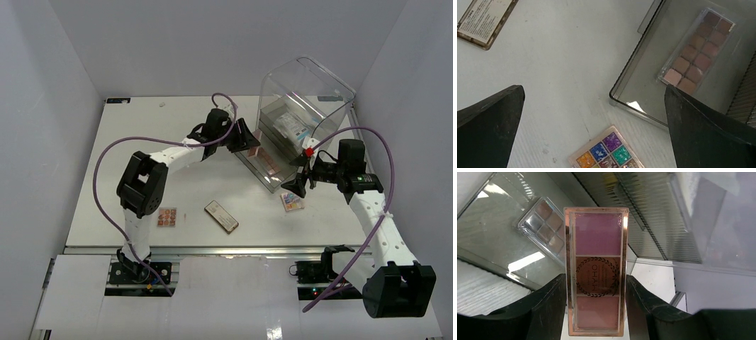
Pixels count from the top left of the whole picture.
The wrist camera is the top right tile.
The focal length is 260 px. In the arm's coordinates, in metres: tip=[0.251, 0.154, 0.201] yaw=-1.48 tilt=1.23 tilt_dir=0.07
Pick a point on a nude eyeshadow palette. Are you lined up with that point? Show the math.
Nude eyeshadow palette: pixel (697, 47)
Where the gripper would land if lowered vertically: (590, 126)
Error right in the picture ≈ 0.143 m
Error up in the picture ≈ 0.106 m
Picture right, in the arm's axes = (cos(yaw), sin(yaw)) = (cos(-1.48), sin(-1.48)) = (0.091, -0.996)
Picture up, in the arm's axes = (-sin(yaw), cos(yaw)) = (0.996, 0.091)
Move = error right · picture right + error up · picture up = 0.143 · (0.091, -0.996) + 0.106 · (0.996, 0.091) = (0.119, -0.133) m
Target = tip + move = (0.251, 0.154) + (0.119, -0.133) = (0.370, 0.021) m
Length of the move = √(0.119² + (-0.133)²) = 0.178 m
Lined up (within 0.02 m)? 0.178 ≥ 0.02, so no
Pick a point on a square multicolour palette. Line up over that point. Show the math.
Square multicolour palette: pixel (606, 167)
Where the gripper would land if lowered vertically: (590, 126)
Error right in the picture ≈ 0.021 m
Error up in the picture ≈ -0.046 m
Picture right, in the arm's axes = (cos(yaw), sin(yaw)) = (cos(-1.48), sin(-1.48)) = (0.091, -0.996)
Picture up, in the arm's axes = (-sin(yaw), cos(yaw)) = (0.996, 0.091)
Move = error right · picture right + error up · picture up = 0.021 · (0.091, -0.996) + (-0.046) · (0.996, 0.091) = (-0.044, -0.025) m
Target = tip + move = (0.251, 0.154) + (-0.044, -0.025) = (0.207, 0.129) m
Length of the move = √((-0.044)² + (-0.025)²) = 0.051 m
Lined up to begin with (within 0.02 m)? 0.051 ≥ 0.02, so no
